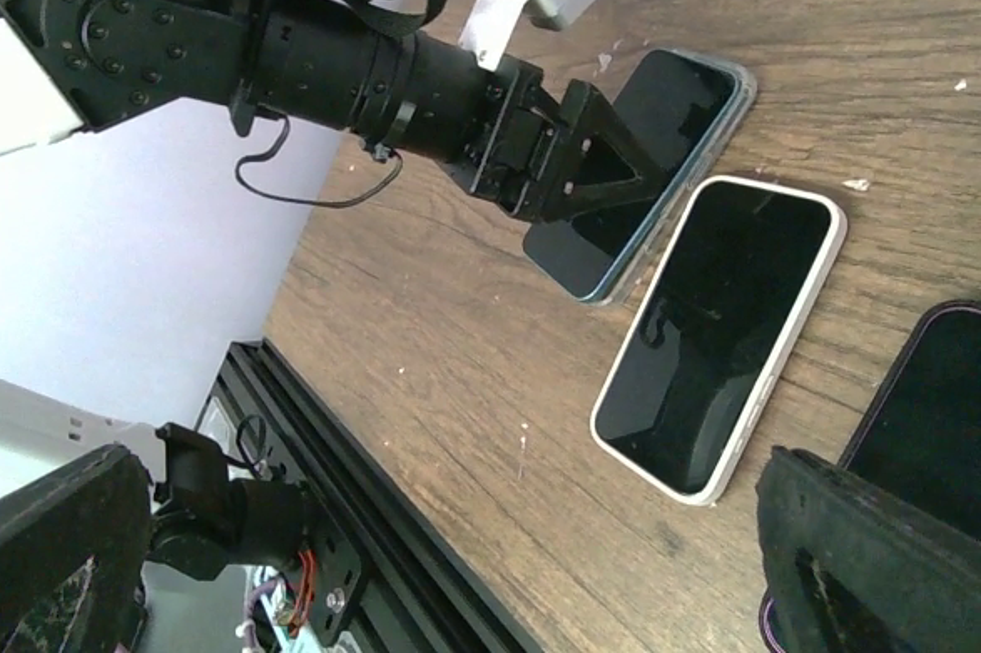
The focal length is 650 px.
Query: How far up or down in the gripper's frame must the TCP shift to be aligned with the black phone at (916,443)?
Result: 9.0 centimetres down
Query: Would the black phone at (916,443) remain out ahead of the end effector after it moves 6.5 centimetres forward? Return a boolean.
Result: true
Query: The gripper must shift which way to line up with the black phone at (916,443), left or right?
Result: right
